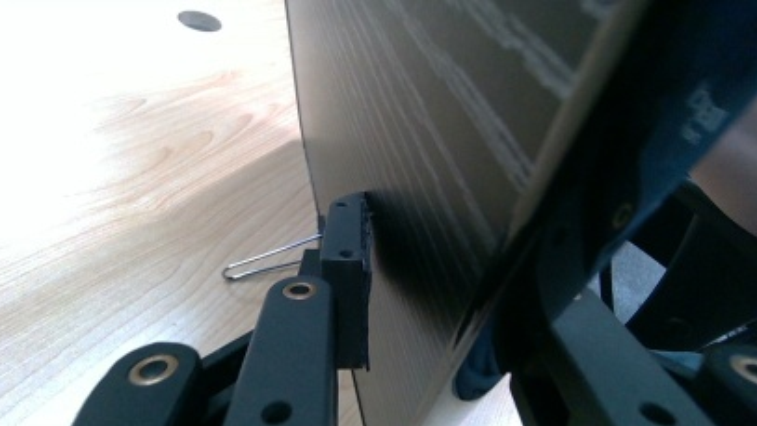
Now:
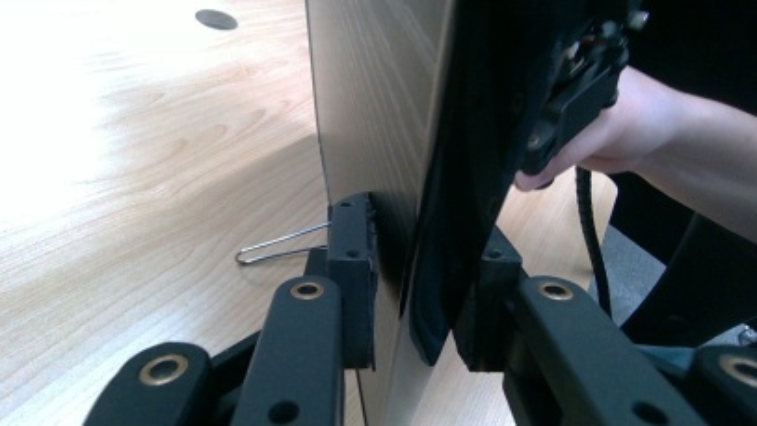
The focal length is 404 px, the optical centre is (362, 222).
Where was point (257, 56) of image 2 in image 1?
[243, 58]
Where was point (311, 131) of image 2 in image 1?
[297, 136]
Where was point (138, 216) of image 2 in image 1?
[121, 231]
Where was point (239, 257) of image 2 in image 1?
[226, 273]
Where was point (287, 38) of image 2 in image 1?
[274, 38]
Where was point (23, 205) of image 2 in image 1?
out of view
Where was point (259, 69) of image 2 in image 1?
[245, 72]
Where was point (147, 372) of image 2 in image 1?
on the gripper
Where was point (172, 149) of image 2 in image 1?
[155, 159]
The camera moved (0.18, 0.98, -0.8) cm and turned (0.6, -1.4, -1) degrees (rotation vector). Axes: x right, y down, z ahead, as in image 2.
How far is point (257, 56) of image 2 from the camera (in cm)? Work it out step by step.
Match in image 1: (243, 58)
Lens distortion: small
Corrected for the turn = (243, 58) rotated by (-0.6, 1.4, 1) degrees = (257, 62)
Disparity in y = 62 - 56 = 6 px, too small to triangulate
Estimated depth ~ 46.4 cm
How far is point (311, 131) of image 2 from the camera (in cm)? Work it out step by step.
Match in image 1: (297, 136)
Lens distortion: small
Corrected for the turn = (297, 136) rotated by (-0.6, 1.4, 1) degrees = (309, 140)
Disparity in y = 140 - 131 = 9 px, too small to triangulate
Estimated depth ~ 40.4 cm
